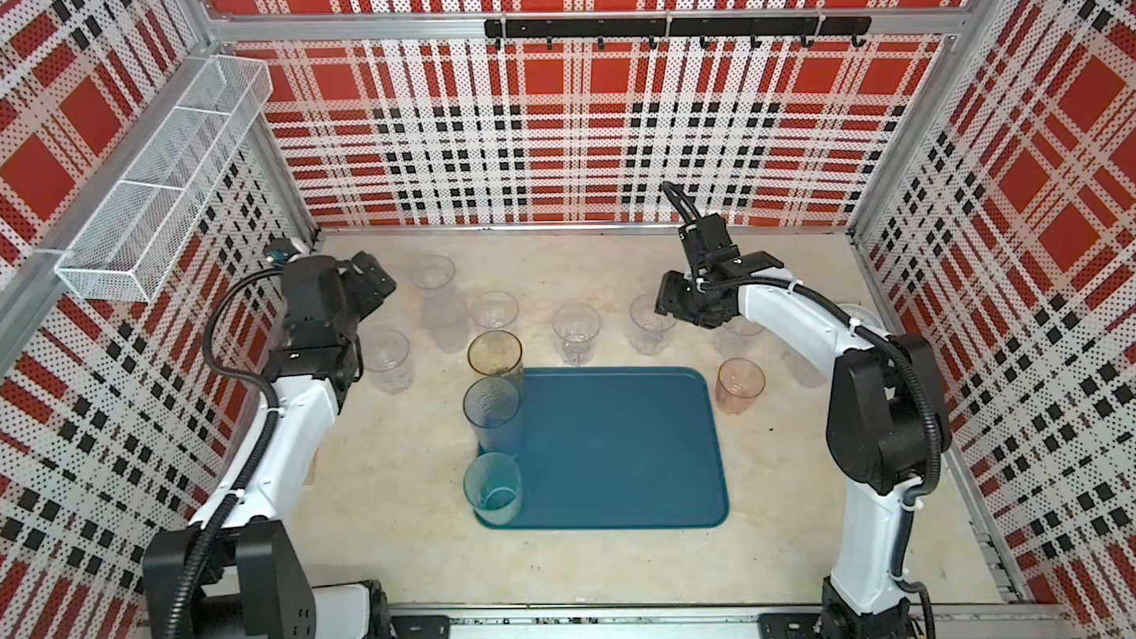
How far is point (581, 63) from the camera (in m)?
0.990
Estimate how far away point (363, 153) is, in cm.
113.1
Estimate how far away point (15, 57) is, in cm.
60.9
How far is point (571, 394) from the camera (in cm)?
96.5
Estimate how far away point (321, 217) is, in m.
1.254
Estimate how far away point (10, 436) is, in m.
0.600
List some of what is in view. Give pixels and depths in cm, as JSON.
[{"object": "blue frosted plastic cup", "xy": [493, 403], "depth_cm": 89.3}, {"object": "green textured plastic cup", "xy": [493, 485], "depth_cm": 87.1}, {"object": "teal plastic tray", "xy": [646, 451], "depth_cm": 91.6}, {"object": "clear cup", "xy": [432, 273], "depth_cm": 112.0}, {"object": "white wire mesh basket", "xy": [128, 249], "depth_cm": 69.4}, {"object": "black hook rail", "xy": [599, 29], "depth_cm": 89.7}]
